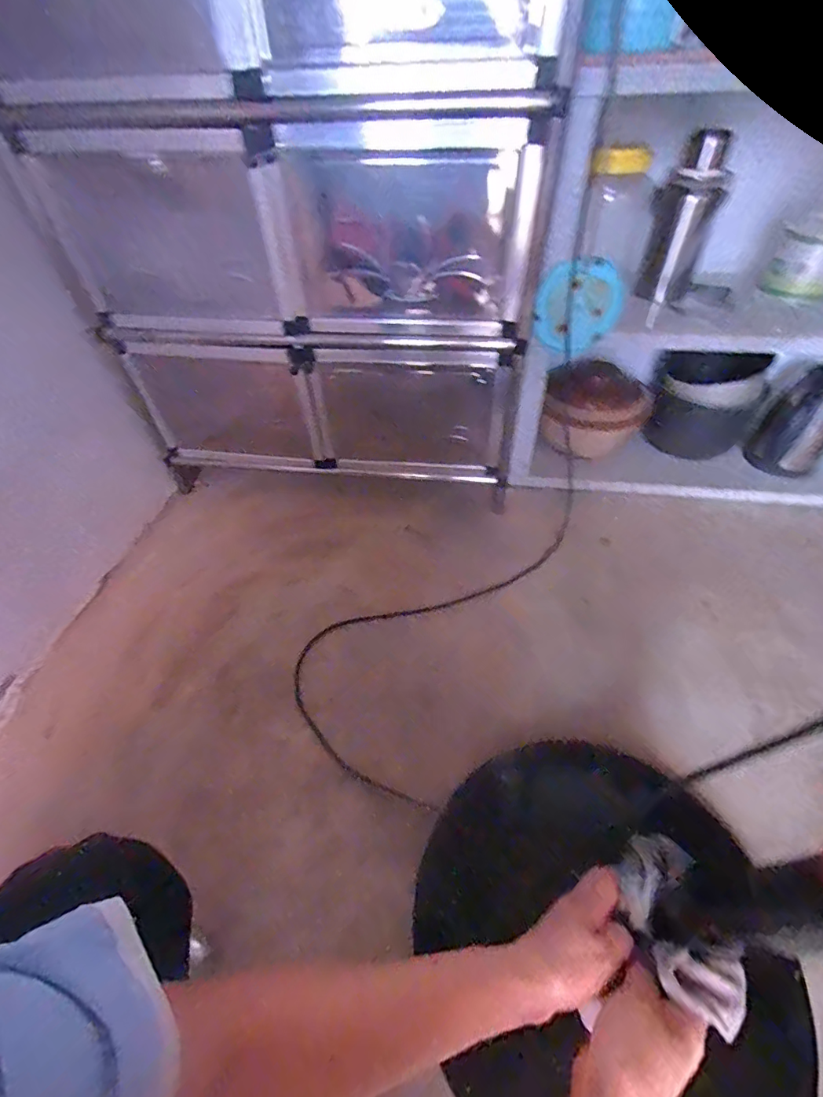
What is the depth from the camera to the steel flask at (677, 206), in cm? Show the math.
Opposite edges: (720, 128), (646, 300)
Real size parallel to the image plane ~ 33.1 cm
Size in pixels = sqrt((720 - 646)**2 + (300 - 128)**2) = 187 px
Focal length ~ 450 px
Depth = focal length * real size / size in pixels = 450 * 33.1 / 187 = 79.7 cm
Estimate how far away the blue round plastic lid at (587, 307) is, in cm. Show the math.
Opposite edges: (579, 261), (579, 355)
Real size parallel to the image plane ~ 15.7 cm
Size in pixels = 355 - 261 = 94 px
Depth = focal length * real size / size in pixels = 450 * 15.7 / 94 = 75.2 cm
